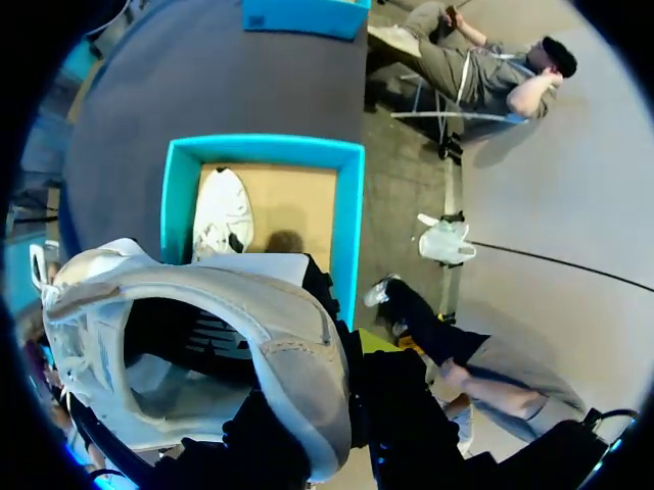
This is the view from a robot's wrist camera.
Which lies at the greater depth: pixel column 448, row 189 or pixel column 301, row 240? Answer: Pixel column 448, row 189
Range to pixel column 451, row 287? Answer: About 1.57 meters
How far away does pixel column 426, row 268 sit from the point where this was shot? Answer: About 1.49 meters
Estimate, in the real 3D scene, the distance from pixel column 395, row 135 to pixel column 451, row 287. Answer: About 1.23 meters
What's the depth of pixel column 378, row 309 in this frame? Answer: About 1.43 meters
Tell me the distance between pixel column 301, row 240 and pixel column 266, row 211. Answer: About 0.09 meters
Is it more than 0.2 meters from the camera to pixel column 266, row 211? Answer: Yes
